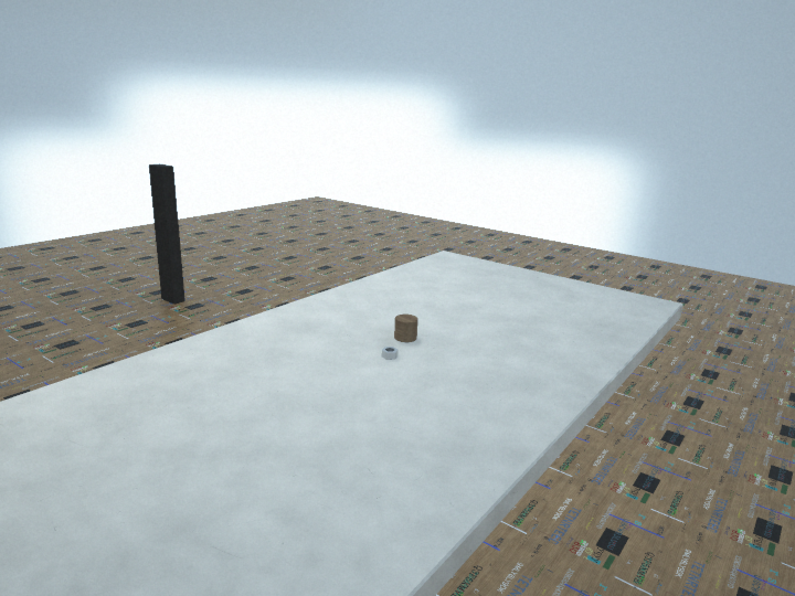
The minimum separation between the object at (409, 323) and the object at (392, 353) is 4.1 cm.
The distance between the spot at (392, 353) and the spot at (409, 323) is 6.5 cm.
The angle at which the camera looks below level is 20 degrees.
